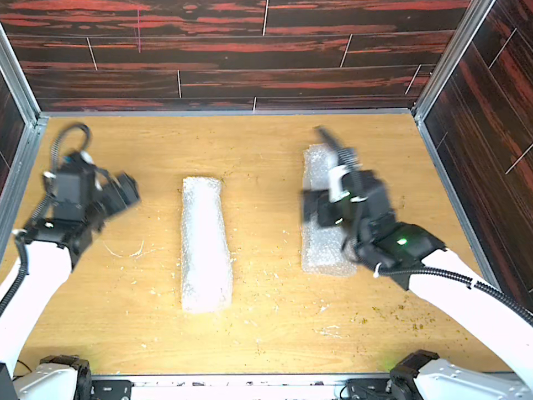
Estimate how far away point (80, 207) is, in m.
0.631
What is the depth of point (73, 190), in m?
0.627
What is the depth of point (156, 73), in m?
1.135
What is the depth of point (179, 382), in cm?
78.3
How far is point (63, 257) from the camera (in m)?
0.554
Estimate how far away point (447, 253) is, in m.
0.543
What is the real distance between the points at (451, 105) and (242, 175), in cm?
61.2
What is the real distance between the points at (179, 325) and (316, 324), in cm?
28.5
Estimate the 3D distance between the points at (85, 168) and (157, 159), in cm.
47.6
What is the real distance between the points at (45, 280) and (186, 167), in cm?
57.5
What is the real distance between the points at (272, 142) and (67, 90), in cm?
62.1
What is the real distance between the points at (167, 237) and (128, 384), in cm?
31.8
